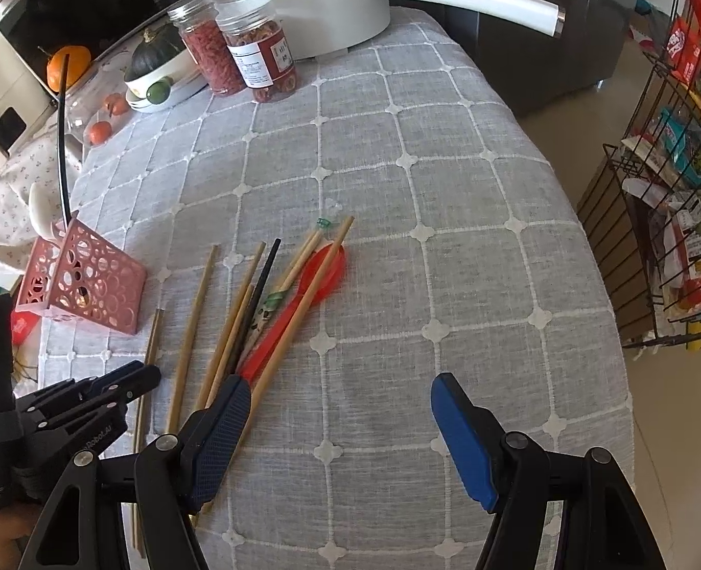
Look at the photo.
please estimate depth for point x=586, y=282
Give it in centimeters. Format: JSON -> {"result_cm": 17.9}
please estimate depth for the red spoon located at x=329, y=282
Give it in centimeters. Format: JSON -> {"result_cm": 20.3}
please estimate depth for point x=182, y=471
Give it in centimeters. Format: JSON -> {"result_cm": 6.0}
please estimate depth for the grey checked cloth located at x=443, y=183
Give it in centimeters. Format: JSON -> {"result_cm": 22.7}
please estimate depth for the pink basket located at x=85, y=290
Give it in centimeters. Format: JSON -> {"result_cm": 17.4}
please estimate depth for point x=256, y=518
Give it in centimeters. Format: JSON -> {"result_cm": 16.0}
